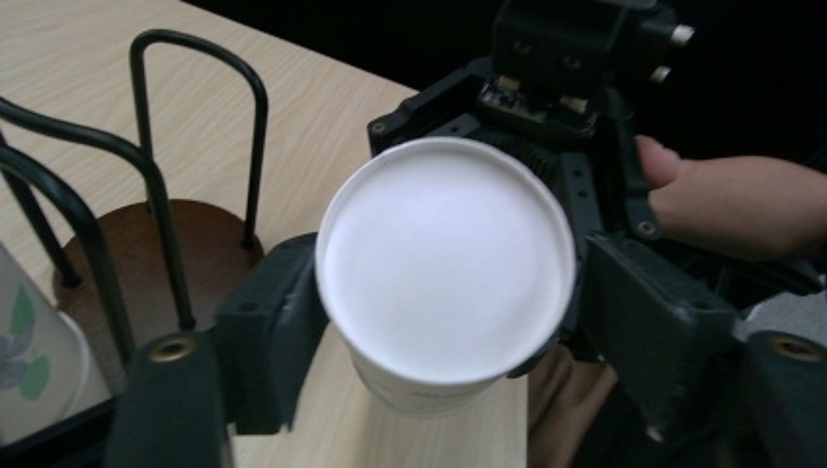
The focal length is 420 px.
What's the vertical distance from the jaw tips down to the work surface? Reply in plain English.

To bring its tips level with the work surface, the hand must descend 0.150 meters.

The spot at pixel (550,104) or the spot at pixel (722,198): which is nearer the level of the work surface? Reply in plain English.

Of the spot at pixel (550,104) and the spot at pixel (722,198), the spot at pixel (722,198) is lower.

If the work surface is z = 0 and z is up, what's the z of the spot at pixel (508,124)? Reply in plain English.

The spot at pixel (508,124) is 0.154 meters above the work surface.

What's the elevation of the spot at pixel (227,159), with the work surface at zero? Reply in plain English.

Measured up from the work surface, the spot at pixel (227,159) is at 0.000 meters.

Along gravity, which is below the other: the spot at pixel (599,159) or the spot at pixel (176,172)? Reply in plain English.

Of the spot at pixel (599,159) and the spot at pixel (176,172), the spot at pixel (176,172) is lower.

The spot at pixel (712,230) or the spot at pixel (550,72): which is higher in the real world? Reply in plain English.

Of the spot at pixel (712,230) and the spot at pixel (550,72), the spot at pixel (550,72) is higher.

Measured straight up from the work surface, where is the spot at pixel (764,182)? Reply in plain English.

Measured up from the work surface, the spot at pixel (764,182) is at 0.116 meters.

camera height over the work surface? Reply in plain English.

The lens's height over the work surface is 0.229 meters.

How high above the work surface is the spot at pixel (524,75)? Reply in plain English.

Relative to the work surface, the height of the spot at pixel (524,75) is 0.171 meters.

